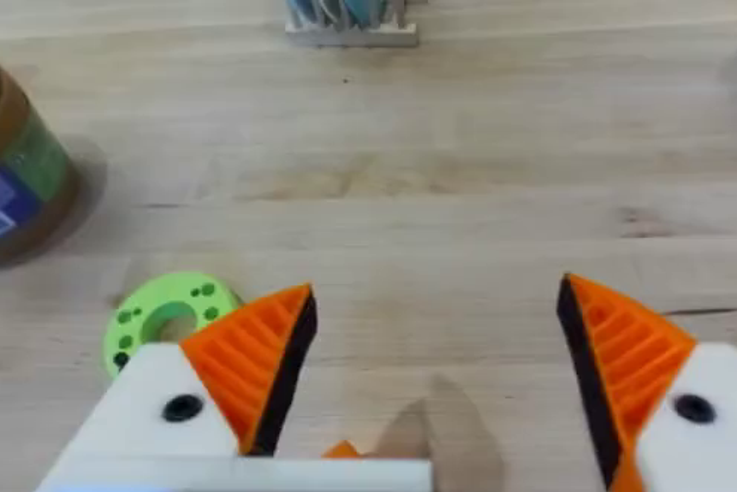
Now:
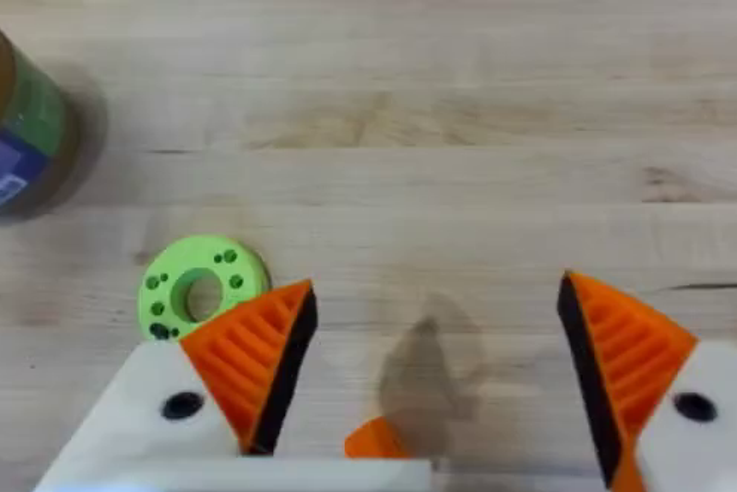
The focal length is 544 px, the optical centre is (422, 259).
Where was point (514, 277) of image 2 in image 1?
[499, 309]
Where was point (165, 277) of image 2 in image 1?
[138, 311]
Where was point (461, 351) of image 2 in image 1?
[446, 383]
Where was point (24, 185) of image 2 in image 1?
[12, 226]
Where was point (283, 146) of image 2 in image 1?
[271, 198]
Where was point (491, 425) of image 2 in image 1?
[480, 463]
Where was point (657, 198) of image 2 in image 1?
[634, 234]
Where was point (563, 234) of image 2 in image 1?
[546, 267]
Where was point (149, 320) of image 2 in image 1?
[115, 352]
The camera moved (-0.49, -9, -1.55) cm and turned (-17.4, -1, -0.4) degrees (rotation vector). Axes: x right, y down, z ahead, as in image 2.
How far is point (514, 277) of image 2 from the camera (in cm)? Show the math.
Match in image 1: (499, 309)
Lens distortion: small
With the camera's turn undone = (499, 309) rotated by (17.4, 1, 0.4) degrees = (511, 142)
Disparity in y = 142 - 277 = -135 px
Pixels from centre = 142 - 259 = -117 px
Depth = (focal length · move down - pixels from centre · move ahead) / disparity = (544 · (-9) - (-117) · (-1.55)) / (-135) = (-4896 - 181.35) / (-135) = -5077.35 / (-135) = 37.6 cm
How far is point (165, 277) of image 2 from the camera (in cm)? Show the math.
Match in image 1: (138, 311)
Lens distortion: small
With the camera's turn undone = (138, 311) rotated by (17.4, 1, 0.4) degrees = (145, 142)
Disparity in y = 142 - 277 = -135 px
Pixels from centre = 142 - 259 = -117 px
Depth = (focal length · move down - pixels from centre · move ahead) / disparity = (544 · (-9) - (-117) · (-1.55)) / (-135) = (-4896 - 181.35) / (-135) = -5077.35 / (-135) = 37.6 cm
